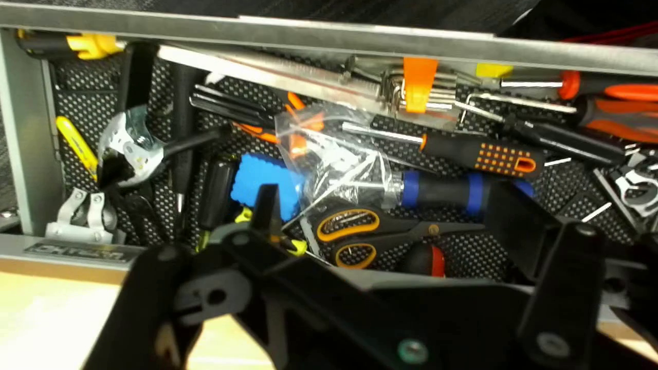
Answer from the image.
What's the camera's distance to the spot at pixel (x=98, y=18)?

about 30.2 cm

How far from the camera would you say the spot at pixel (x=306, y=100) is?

about 33.8 cm

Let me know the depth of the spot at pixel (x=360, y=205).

about 36.1 cm

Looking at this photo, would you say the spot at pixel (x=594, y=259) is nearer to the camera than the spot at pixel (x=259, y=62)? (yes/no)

yes

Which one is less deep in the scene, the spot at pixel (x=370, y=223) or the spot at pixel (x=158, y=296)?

the spot at pixel (x=158, y=296)

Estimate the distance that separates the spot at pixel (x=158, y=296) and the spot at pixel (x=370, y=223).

about 29.5 cm

